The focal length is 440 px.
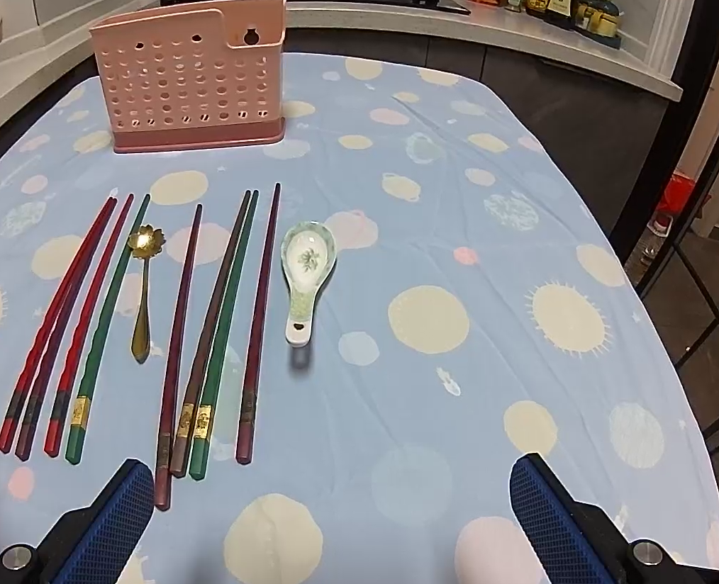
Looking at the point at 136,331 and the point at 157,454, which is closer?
the point at 157,454

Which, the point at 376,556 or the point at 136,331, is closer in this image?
the point at 376,556

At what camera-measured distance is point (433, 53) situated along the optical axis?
79.0 cm

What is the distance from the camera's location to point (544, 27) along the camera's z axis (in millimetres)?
881

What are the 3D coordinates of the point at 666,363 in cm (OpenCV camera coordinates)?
(23.3, 4.7, 27.1)

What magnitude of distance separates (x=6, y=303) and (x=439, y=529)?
329 mm

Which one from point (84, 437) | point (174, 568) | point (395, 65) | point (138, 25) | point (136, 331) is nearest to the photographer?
point (174, 568)

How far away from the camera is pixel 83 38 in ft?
2.128

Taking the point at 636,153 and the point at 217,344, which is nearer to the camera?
the point at 217,344

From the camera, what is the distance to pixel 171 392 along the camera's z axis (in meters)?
0.219

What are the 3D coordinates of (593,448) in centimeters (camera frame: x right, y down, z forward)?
(13.8, 8.7, 21.9)

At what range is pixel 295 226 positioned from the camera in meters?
0.311

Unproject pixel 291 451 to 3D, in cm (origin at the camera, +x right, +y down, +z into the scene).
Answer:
(-3.3, 7.8, 20.5)

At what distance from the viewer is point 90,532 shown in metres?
0.067

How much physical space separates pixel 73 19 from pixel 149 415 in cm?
105.5

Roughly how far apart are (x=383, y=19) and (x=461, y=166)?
1.673 ft

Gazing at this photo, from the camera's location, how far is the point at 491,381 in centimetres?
24.5

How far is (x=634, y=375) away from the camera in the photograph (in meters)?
0.259

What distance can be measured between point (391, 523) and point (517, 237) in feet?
0.822

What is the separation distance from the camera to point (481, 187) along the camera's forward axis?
39.2 centimetres

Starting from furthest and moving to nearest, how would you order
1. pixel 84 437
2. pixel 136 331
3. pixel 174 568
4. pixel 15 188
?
pixel 15 188, pixel 136 331, pixel 84 437, pixel 174 568

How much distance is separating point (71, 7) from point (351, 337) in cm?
110.1

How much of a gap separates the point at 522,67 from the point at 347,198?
702 millimetres
